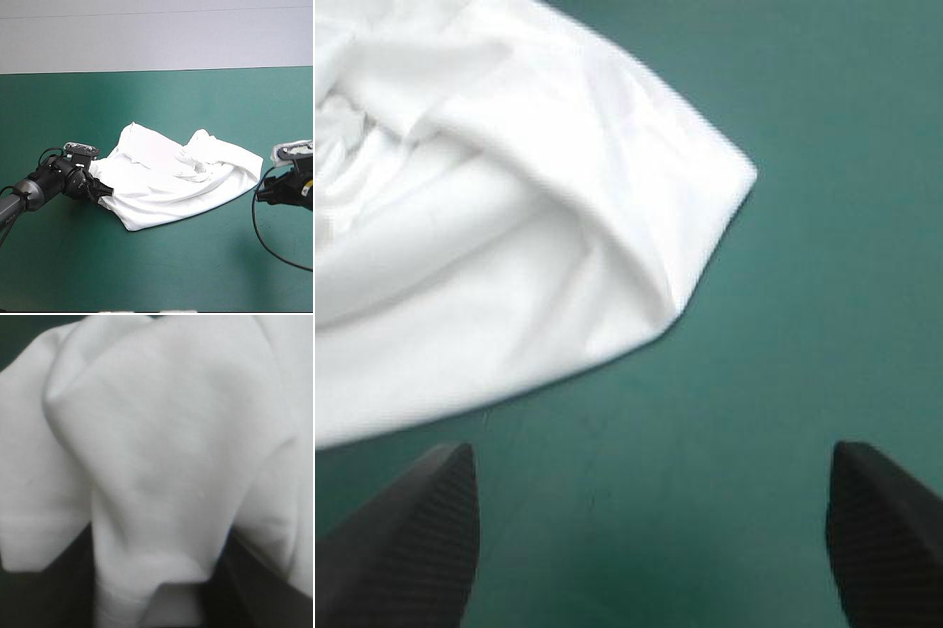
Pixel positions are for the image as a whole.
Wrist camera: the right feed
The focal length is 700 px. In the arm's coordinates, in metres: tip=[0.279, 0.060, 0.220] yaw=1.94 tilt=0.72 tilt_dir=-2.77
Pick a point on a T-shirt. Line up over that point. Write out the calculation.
T-shirt: at (401, 214)
Going straight down, the gripper lands at: (641, 532)
Error right in the picture ≈ -0.090 m
Error up in the picture ≈ 0.108 m
Picture right, in the arm's axes = (cos(yaw), sin(yaw)) = (cos(1.94), sin(1.94)) = (-0.361, 0.933)
Picture up, in the arm's axes = (-sin(yaw), cos(yaw)) = (-0.933, -0.361)
Move = error right × picture right + error up × picture up = -0.090 × (-0.361, 0.933) + 0.108 × (-0.933, -0.361) = (-0.068, -0.123) m
Target = tip + move = (0.279, 0.060) + (-0.068, -0.123) = (0.211, -0.063) m
Length of the move = √((-0.068)² + (-0.123)²) = 0.141 m
Lined up to begin with (within 0.02 m)? 0.141 ≥ 0.02, so no
